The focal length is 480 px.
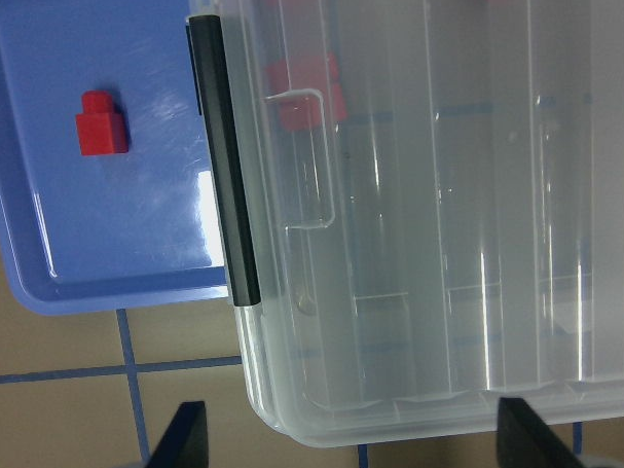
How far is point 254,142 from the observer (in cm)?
28.9

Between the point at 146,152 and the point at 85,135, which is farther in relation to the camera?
the point at 146,152

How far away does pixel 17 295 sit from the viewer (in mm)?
455

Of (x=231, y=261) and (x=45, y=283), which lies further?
(x=45, y=283)

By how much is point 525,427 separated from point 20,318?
0.513 m

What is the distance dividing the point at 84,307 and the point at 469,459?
43.8 centimetres

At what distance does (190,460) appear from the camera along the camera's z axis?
12.7cm

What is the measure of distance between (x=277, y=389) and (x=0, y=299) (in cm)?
34.1

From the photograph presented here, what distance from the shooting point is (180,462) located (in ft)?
0.383

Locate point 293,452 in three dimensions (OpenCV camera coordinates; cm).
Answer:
(-2.0, 24.0, 52.3)

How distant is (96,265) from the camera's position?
47.8 cm

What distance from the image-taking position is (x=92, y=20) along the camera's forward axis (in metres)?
0.434

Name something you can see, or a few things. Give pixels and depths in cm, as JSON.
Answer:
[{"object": "handle", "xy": [224, 166], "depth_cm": 28.7}]

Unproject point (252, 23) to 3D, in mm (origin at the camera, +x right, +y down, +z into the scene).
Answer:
(-35, -124, 281)

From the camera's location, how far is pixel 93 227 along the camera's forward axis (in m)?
0.471

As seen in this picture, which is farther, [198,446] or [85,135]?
[85,135]

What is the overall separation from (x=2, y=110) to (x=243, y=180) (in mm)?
297

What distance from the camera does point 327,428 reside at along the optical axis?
0.322 metres
